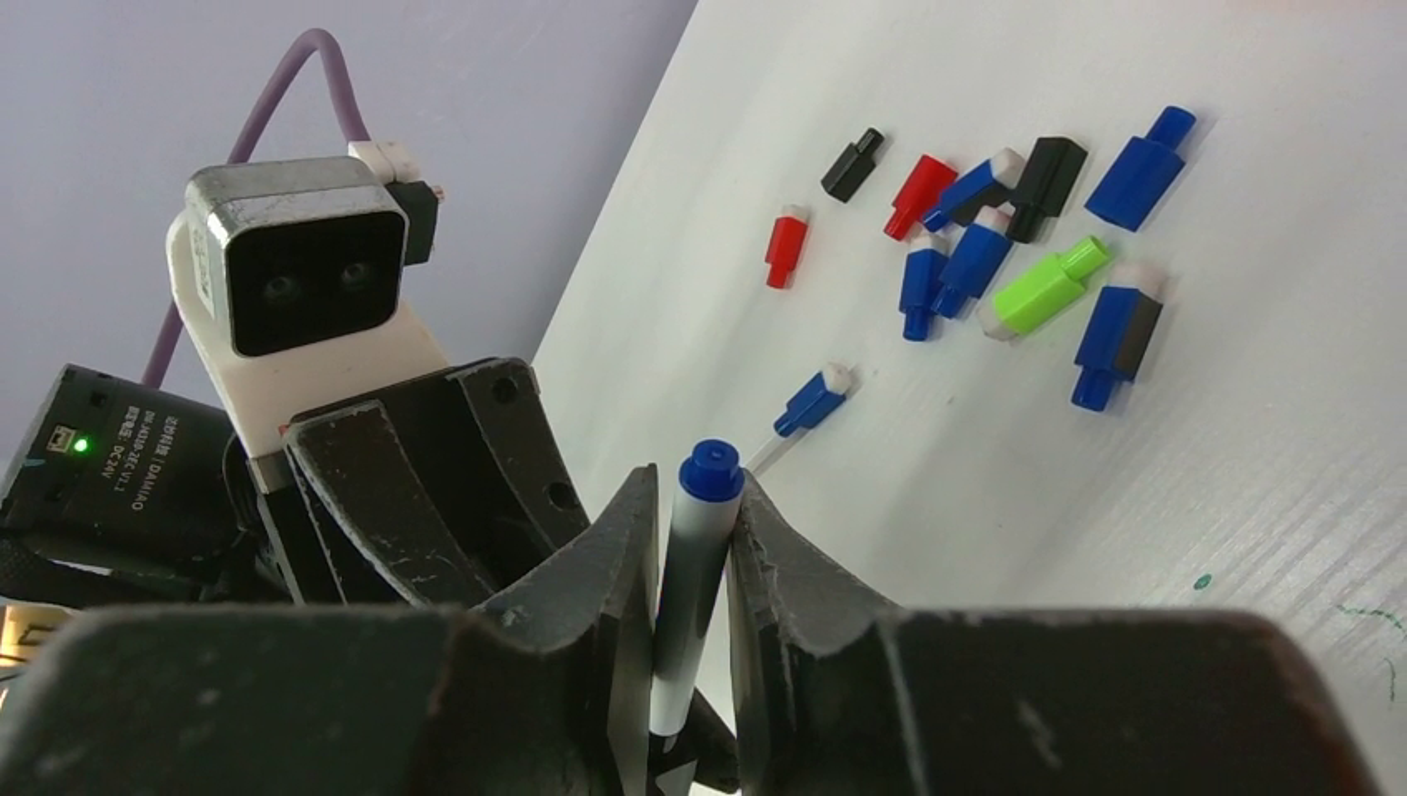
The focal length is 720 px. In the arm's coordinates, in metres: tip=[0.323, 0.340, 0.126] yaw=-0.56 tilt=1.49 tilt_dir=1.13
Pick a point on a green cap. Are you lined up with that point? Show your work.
Green cap: at (1047, 289)
Spot straight below the gripper: (1029, 578)
Offset right in the picture ≈ 0.035 m
Offset up in the picture ≈ 0.078 m
Picture right, in the arm's axes = (cos(yaw), sin(yaw)) = (cos(-0.56), sin(-0.56)) = (0.847, -0.531)
Picture up, in the arm's axes = (-sin(yaw), cos(yaw)) = (0.531, 0.847)
Move = offset right × picture right + offset up × picture up = 0.035 × (0.847, -0.531) + 0.078 × (0.531, 0.847) = (0.071, 0.047) m
New position = tip + move = (0.323, 0.340) + (0.071, 0.047) = (0.394, 0.387) m
Distance to move = √(0.071² + 0.047²) = 0.085 m
Lined up (within 0.02 m)? 0.085 ≥ 0.02, so no
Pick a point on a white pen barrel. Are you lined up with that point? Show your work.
White pen barrel: at (710, 473)
Spot straight below the gripper: (1029, 578)
Offset right in the picture ≈ 0.036 m, after correcting for the viewing angle (in raw pixels, the point is left of the landing spot)
Offset up in the picture ≈ -0.018 m, after correcting for the viewing angle (in raw pixels, the point is above the landing spot)
Picture right, in the arm's axes = (cos(yaw), sin(yaw)) = (cos(-0.56), sin(-0.56)) = (0.847, -0.531)
Picture up, in the arm's axes = (-sin(yaw), cos(yaw)) = (0.531, 0.847)
Move = offset right × picture right + offset up × picture up = 0.036 × (0.847, -0.531) + (-0.018) × (0.531, 0.847) = (0.021, -0.034) m
New position = tip + move = (0.323, 0.340) + (0.021, -0.034) = (0.344, 0.306) m
Distance to move = √(0.021² + (-0.034)²) = 0.040 m
Lined up (within 0.02 m)? 0.040 ≥ 0.02, so no
